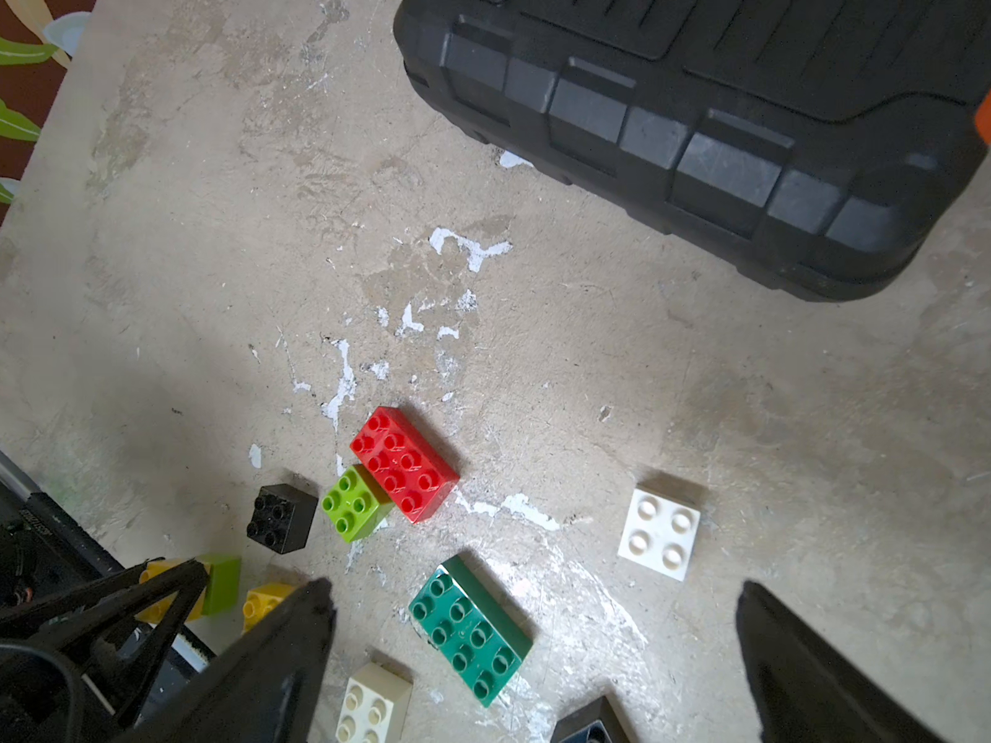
Question: Give the along-axis distance from the fingertip plane to the flat white brick at (660, 540).
1) 39mm 2) 18mm 3) 84mm
Answer: 3)

Question: Left or right of the gripper: the long dark green brick at (471, 633)?
1) right 2) left
Answer: 2)

Question: Is the flat white brick at (660, 540) left or right of the gripper, and by how much?
1) left by 64mm 2) right by 64mm
Answer: 2)

Question: Tell me whether the jaws would still fall short of the cream brick at (374, 704) once pushed 30mm along their axis.
1) No 2) Yes
Answer: 2)

Question: Checking: how far is the long dark green brick at (471, 633) from my camera right now?
1) 421mm 2) 1552mm 3) 808mm 4) 219mm
Answer: 4)

Question: Need the left-right offset of the cream brick at (374, 704) wrt the fingertips.
1) right by 85mm 2) left by 85mm
Answer: 2)

Question: In the tool frame, what's the up-or-down component of the offset to the long dark green brick at (471, 633) from the tool axis?
1) up by 126mm 2) down by 126mm
Answer: 2)

